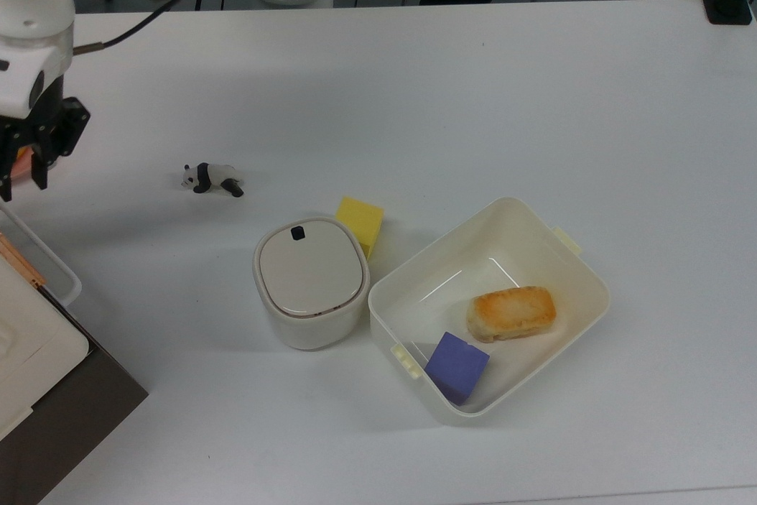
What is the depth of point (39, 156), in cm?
67.1
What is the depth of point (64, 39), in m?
0.53
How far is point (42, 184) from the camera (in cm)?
69.6
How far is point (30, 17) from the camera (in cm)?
49.4
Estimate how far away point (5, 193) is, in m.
0.67
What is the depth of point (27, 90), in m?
0.50
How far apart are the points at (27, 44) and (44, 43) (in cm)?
1.3
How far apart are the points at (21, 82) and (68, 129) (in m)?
0.17
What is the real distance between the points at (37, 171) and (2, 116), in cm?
12.8
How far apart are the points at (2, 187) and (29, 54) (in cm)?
20.4
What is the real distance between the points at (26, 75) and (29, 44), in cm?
2.6
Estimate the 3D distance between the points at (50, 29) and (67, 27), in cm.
2.0
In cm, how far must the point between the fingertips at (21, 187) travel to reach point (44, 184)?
2.4
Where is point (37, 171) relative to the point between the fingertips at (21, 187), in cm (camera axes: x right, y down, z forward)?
1.9, -1.7, -0.5
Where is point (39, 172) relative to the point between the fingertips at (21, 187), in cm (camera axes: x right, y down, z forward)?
2.3, -1.6, -0.8
